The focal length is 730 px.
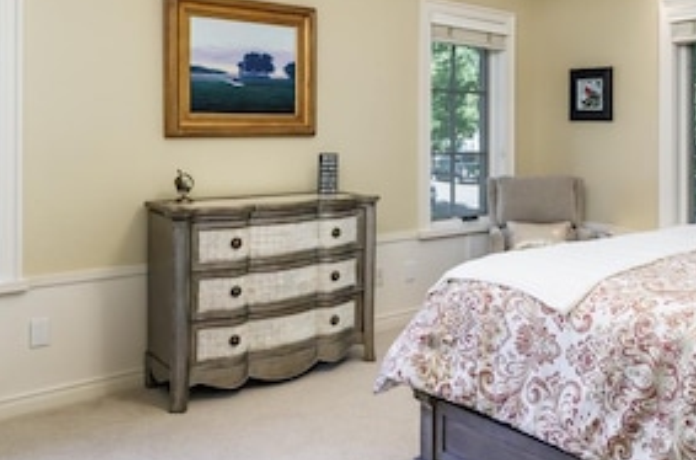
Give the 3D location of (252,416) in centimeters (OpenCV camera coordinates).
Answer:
(-40, 82, 353)

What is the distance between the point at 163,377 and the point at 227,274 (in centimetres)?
59

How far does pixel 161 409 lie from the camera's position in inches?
145

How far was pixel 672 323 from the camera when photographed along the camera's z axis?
1.79m

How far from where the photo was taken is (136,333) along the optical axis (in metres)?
3.96

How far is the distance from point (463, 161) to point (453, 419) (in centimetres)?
300

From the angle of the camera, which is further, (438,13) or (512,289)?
(438,13)

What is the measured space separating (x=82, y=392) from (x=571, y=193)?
3098 millimetres

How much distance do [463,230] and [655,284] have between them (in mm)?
3017

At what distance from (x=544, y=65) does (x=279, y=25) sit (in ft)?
7.08

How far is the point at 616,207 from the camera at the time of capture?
15.8 ft

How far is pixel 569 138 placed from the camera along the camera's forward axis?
5.10 meters

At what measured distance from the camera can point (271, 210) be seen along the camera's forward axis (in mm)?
3792

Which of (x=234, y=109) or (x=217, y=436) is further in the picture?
(x=234, y=109)

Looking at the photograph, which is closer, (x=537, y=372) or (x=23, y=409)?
(x=537, y=372)

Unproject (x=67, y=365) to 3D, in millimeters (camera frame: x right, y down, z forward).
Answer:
(-1273, 608, 3790)

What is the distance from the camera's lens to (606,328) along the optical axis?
1.93 metres

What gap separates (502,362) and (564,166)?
10.7 ft

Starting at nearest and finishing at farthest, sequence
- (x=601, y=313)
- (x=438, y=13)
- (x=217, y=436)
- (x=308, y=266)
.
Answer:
(x=601, y=313) → (x=217, y=436) → (x=308, y=266) → (x=438, y=13)

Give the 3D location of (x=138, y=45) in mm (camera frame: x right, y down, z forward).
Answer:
(-1012, -933, 3770)

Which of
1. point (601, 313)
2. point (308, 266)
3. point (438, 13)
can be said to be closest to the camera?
point (601, 313)

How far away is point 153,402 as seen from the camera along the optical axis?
3.78 meters

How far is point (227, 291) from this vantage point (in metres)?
3.69
